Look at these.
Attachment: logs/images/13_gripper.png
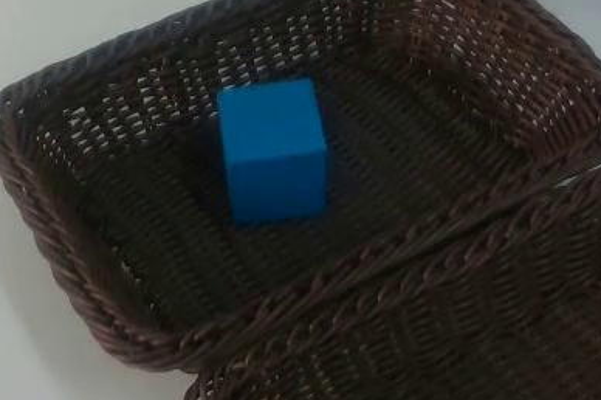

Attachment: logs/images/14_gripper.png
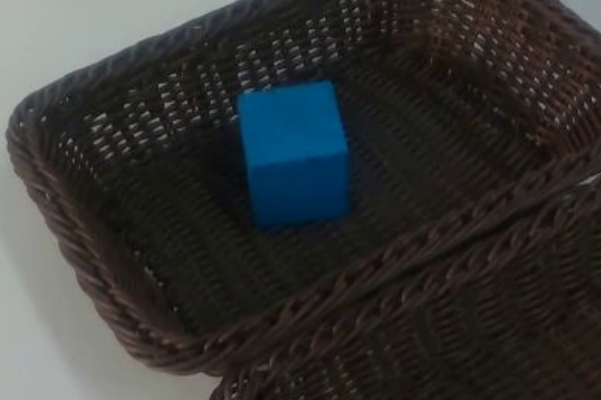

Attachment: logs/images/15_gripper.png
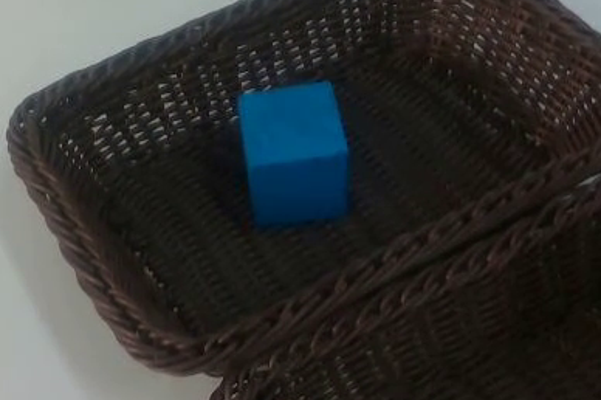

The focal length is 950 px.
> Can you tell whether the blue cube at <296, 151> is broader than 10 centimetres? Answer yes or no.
No
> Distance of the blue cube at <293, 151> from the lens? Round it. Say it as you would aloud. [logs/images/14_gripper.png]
Forty-six centimetres
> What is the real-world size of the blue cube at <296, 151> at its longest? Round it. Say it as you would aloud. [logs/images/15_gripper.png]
Seven centimetres
